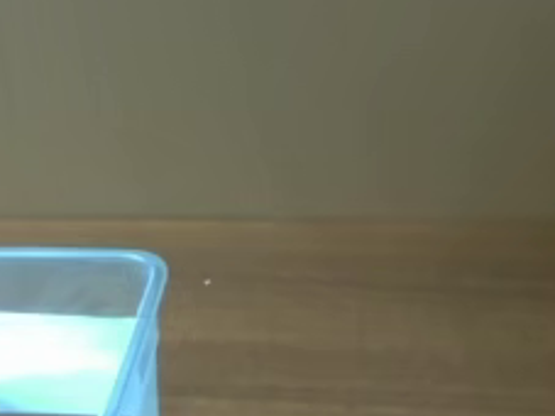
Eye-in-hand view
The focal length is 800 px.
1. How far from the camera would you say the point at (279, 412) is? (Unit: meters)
approximately 0.417 m
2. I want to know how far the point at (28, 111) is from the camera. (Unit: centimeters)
approximately 61.1 cm
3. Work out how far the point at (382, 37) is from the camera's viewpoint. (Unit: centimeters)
approximately 57.5 cm
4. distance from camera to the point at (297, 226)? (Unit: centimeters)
approximately 62.8 cm
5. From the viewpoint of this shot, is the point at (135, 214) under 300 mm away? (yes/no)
no
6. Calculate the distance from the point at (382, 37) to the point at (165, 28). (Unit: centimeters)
approximately 15.7 cm
